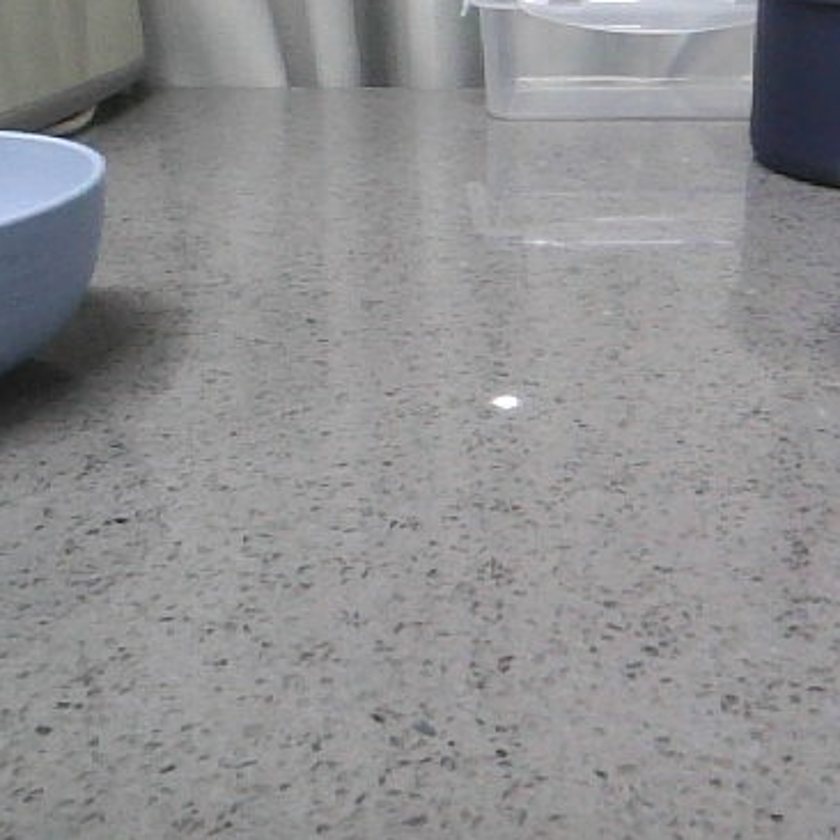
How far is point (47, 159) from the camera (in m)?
0.36
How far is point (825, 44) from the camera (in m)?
0.49
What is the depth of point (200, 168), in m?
0.77
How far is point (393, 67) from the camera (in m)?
0.82
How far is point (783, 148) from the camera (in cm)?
52.3
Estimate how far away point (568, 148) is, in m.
0.66
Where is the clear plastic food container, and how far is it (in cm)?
(636, 42), 81.6 cm
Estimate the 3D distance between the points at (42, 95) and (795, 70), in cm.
36.7
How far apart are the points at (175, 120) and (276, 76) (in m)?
0.07
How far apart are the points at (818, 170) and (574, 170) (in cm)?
18.5
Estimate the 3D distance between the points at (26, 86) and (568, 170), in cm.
28.4
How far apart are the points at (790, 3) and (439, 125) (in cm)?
34.0
